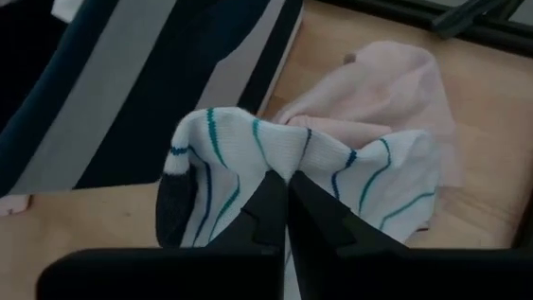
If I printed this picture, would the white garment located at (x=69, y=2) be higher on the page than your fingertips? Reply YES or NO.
YES.

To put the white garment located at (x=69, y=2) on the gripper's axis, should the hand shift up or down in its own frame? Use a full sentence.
In the end effector's frame, the vertical direction toward the white garment located at (x=69, y=2) is up.

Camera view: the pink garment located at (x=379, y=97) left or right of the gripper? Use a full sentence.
To grasp the pink garment located at (x=379, y=97), the jaws have to slide right.

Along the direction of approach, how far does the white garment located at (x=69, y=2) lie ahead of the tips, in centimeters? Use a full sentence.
Along where the gripper points, the separation between its tips and the white garment located at (x=69, y=2) is 11.7 centimeters.

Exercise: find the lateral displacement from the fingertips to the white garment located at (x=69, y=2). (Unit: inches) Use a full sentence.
Centering the tool tip on the white garment located at (x=69, y=2) calls for a sideways translation of 5.2 inches to the left.

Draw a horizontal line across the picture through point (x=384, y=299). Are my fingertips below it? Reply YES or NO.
NO.

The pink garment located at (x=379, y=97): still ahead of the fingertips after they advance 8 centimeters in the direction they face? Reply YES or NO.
YES.

